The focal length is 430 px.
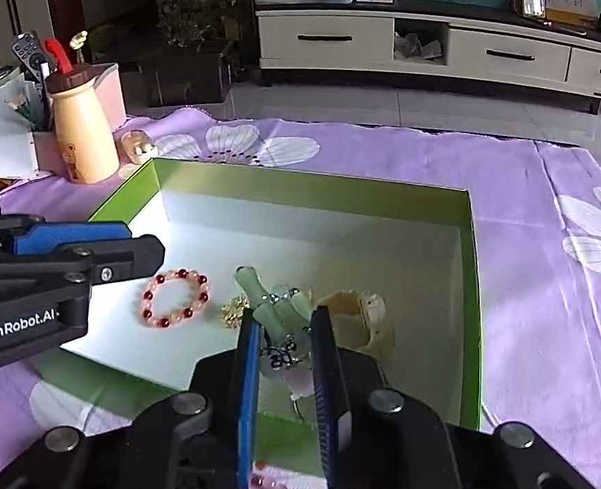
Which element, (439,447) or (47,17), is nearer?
(439,447)

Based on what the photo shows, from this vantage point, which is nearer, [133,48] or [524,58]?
[524,58]

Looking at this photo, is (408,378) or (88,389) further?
(408,378)

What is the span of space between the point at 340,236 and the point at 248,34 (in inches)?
71.47

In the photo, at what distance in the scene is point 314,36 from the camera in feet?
5.66

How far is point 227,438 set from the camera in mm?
73

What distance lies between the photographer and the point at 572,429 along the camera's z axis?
0.739 feet

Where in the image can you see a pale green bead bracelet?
[278, 316]

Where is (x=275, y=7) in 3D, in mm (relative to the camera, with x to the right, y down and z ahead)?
(-103, -1031, 1663)

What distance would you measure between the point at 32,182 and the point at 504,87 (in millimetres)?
1974

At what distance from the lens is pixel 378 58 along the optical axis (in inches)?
68.90

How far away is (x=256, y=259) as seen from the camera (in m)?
0.37

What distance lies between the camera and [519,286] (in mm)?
329

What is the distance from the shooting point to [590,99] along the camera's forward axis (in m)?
1.68

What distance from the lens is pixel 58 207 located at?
17.62 inches

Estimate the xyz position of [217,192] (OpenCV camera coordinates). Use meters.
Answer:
(-0.074, -0.046, 0.375)

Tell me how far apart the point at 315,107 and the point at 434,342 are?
62.20 inches

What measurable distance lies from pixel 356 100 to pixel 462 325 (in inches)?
65.73
